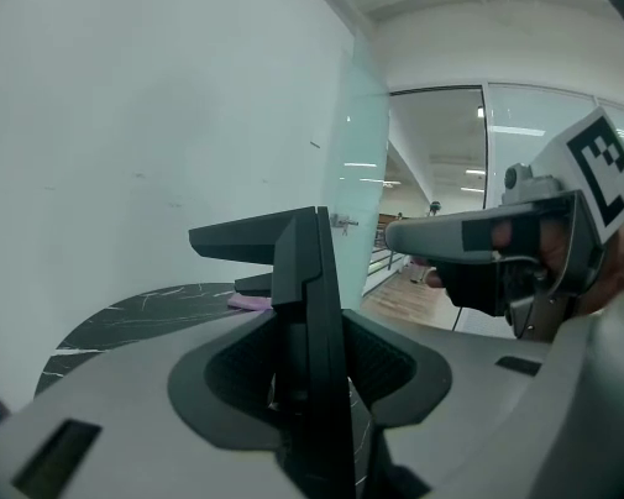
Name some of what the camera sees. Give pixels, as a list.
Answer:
- telephone (313,330)
- table (119,327)

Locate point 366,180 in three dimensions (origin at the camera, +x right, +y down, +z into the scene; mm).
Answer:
(434, -537, 1375)

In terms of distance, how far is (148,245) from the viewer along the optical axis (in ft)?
1.590

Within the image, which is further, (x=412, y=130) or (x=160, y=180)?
(x=412, y=130)

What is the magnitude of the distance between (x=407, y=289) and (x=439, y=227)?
149.83 inches

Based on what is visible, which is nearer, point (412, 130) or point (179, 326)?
point (179, 326)

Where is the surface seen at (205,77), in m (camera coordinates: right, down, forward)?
(-0.376, -0.587, 0.429)

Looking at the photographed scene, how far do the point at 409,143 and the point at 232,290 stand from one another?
325.7 centimetres

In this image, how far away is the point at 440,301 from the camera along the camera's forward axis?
2.946 m

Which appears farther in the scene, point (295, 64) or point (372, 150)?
point (372, 150)

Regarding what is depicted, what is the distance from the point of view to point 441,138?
2.080 m

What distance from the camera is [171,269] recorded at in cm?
55.9

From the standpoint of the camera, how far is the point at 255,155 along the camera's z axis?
2.271 feet

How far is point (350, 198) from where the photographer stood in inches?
49.10

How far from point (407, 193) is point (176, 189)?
4337 millimetres

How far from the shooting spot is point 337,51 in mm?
839

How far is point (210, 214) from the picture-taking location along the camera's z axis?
626mm

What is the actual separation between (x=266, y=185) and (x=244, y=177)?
116mm
